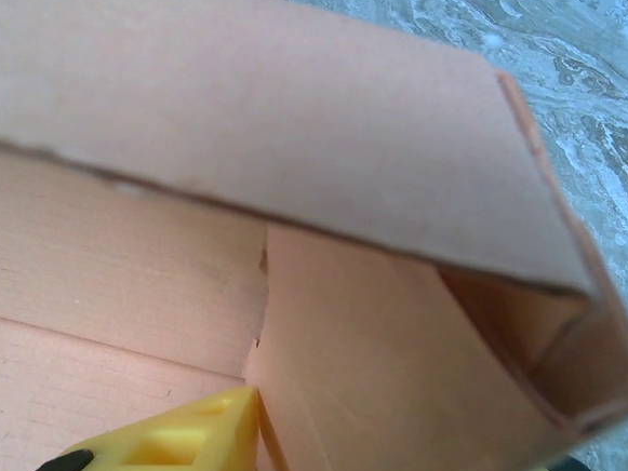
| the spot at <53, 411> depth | 4 inches |
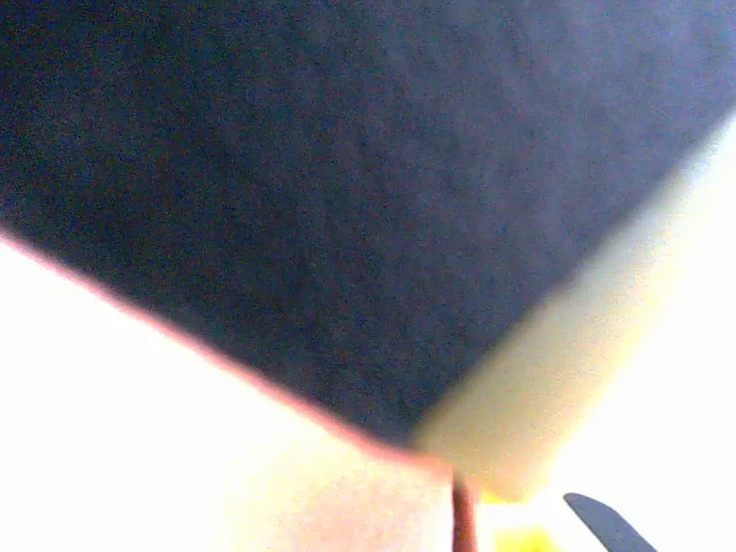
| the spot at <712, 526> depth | 6 inches |
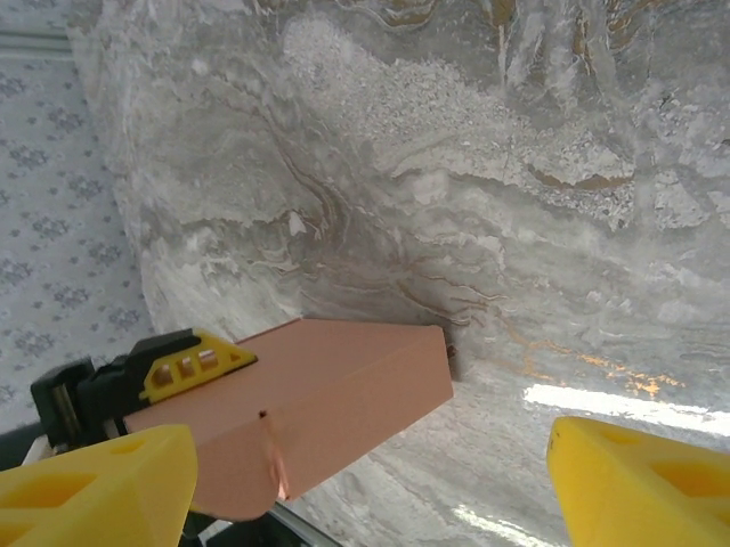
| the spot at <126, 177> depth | 26 inches |
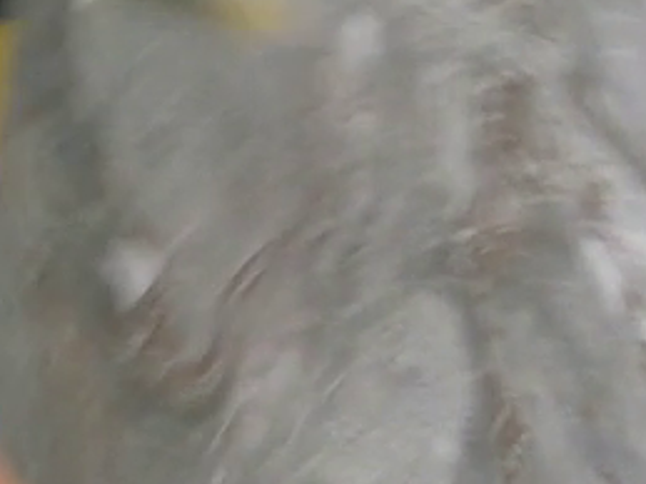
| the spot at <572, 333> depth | 16 inches |
